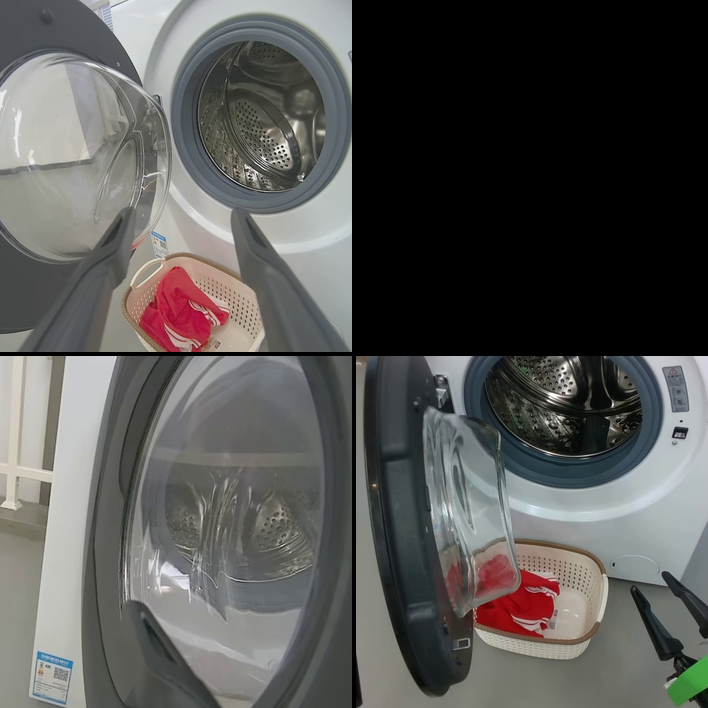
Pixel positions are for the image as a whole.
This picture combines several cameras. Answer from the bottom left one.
closest to cam between the surface at [7, 564] and the surface at [64, 680]?
the surface at [64, 680]
Report the depth value at the surface at [25, 432].
around 111.3 centimeters
What distance is the surface at [81, 397] from the camera at?
around 45.3 centimeters
Can you measure the surface at [23, 616] to the surface at [58, 546]?
around 35.9 centimeters
Does the camera see the surface at [58, 546] at a greater distance than the surface at [18, 610]?
nope
Need depth of the surface at [23, 616] from the camera.
around 79.2 centimeters
From the surface at [18, 610], how far is the surface at [64, 680]?
around 27.8 centimeters
